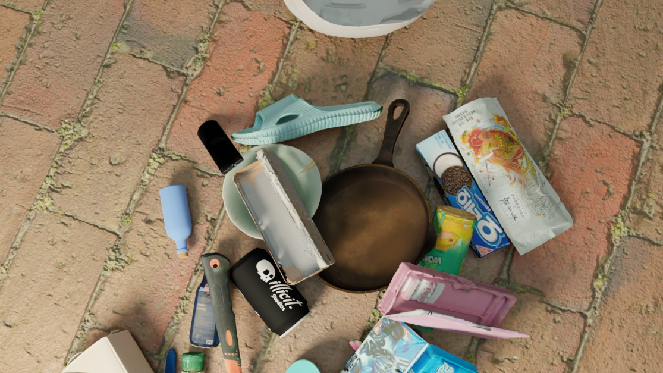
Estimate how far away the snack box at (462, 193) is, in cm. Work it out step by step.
Endpoints: (428, 137), (494, 251)
True size ≈ 23.0 cm
Apparent size = √((494 - 428)² + (251 - 137)²) = 132 px
Focal length ≈ 550 px
Distance = focal length · true size / apparent size = 550 · 23.0 / 132 = 95.8 cm
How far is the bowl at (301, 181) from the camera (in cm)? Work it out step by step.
Endpoints: (221, 192), (321, 192)
True size ≈ 17.8 cm
Apparent size = 321 - 221 = 100 px
Distance = focal length · true size / apparent size = 550 · 17.8 / 100 = 97.9 cm
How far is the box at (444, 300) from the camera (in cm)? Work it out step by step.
Endpoints: (383, 298), (529, 336)
True size ≈ 23.5 cm
Apparent size = √((529 - 383)² + (336 - 298)²) = 151 px
Distance = focal length · true size / apparent size = 550 · 23.5 / 151 = 85.6 cm
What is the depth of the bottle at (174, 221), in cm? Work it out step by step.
Endpoints: (171, 185), (183, 257)
True size ≈ 13.3 cm
Apparent size = √((183 - 171)² + (257 - 185)²) = 73 px
Distance = focal length · true size / apparent size = 550 · 13.3 / 73 = 100.2 cm
